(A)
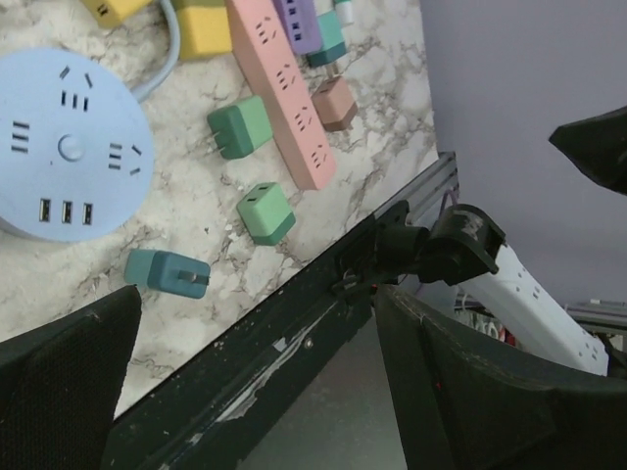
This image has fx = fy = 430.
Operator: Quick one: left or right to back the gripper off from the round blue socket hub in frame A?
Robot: right
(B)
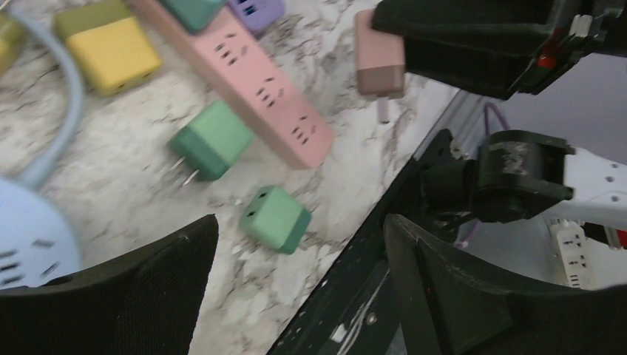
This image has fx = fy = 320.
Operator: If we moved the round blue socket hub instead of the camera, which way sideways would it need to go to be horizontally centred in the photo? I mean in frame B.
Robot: right
